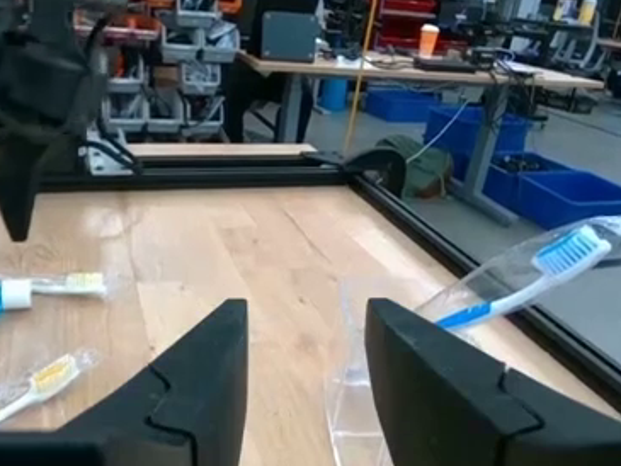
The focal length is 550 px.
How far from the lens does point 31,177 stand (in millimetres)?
378

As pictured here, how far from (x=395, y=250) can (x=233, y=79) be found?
1.938 metres

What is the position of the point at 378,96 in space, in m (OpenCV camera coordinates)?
(0.484, -1.003, 4.076)

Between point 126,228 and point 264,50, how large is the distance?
1772 mm

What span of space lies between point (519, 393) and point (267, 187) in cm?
63.6

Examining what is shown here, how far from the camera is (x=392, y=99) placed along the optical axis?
401.0cm

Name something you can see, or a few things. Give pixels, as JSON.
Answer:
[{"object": "blue toothbrush", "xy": [529, 264]}, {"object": "clear holder", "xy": [368, 414]}]

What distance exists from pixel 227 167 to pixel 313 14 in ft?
5.459

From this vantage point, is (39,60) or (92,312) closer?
(39,60)

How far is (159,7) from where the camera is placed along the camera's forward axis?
79.26 inches

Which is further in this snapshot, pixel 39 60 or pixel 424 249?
pixel 424 249

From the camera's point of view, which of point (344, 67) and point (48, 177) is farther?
point (344, 67)

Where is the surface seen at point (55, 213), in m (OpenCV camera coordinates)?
(-0.267, -0.021, 0.550)

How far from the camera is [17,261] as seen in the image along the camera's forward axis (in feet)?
1.501

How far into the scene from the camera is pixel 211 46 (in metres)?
2.109

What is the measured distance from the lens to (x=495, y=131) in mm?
2991

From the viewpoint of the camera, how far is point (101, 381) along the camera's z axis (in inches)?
13.52

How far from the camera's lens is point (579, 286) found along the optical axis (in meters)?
2.444
